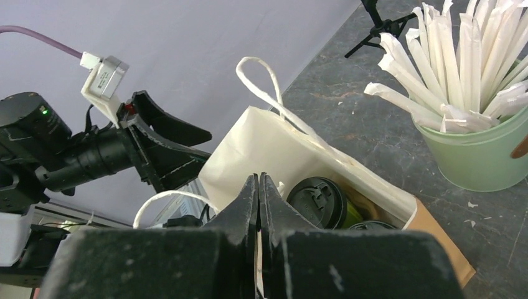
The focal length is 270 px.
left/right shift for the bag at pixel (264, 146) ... 0.4 centimeters right
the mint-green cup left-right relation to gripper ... right
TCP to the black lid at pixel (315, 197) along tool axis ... 9.6 centimeters
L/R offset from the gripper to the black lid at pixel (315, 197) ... 7.2 centimeters right
